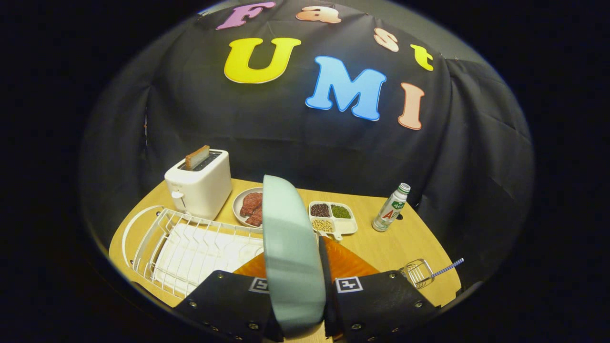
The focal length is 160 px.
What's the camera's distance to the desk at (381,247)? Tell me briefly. Approximately 38.9 centimeters.
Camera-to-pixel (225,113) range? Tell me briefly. 53.0 centimeters.
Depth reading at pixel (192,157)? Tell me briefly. Estimated at 31.6 centimeters.
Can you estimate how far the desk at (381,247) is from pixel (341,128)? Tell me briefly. Estimated: 55.8 centimeters.
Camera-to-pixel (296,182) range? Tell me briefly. About 73.4 centimeters from the camera.
